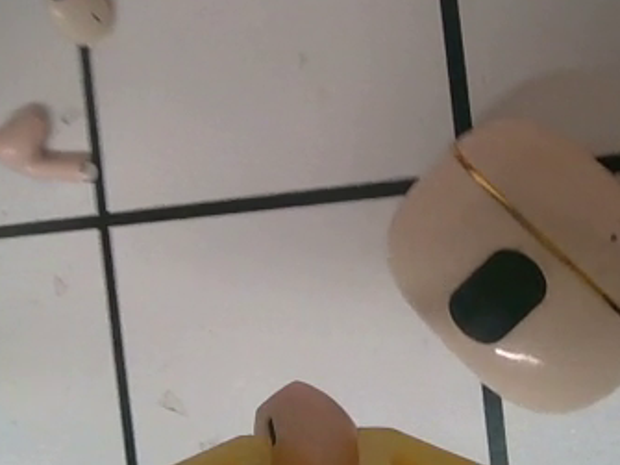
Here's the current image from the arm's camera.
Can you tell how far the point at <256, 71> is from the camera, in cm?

About 17.6 cm

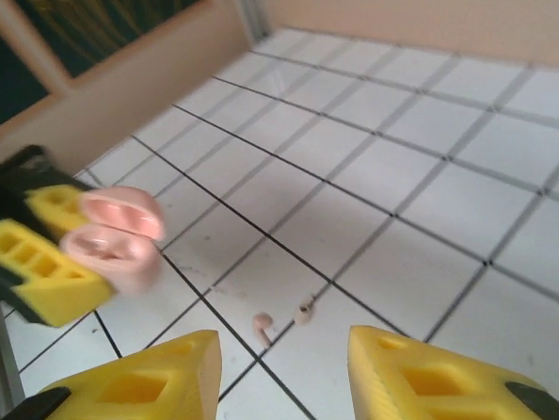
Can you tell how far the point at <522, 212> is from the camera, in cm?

About 35.4 cm

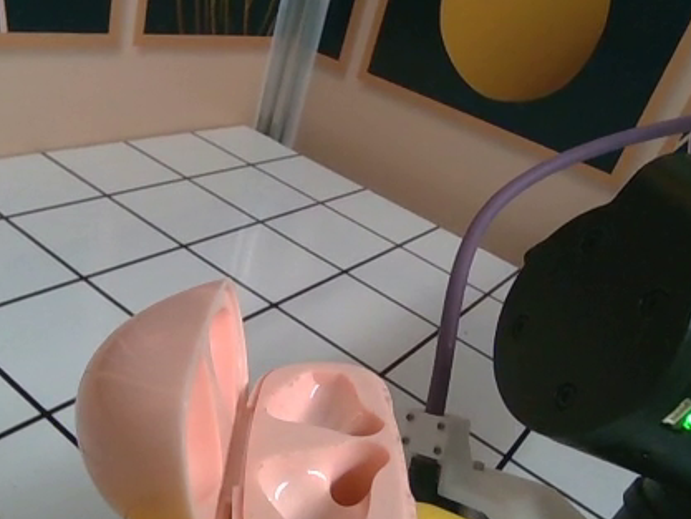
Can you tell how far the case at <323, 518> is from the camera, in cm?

About 7.5 cm

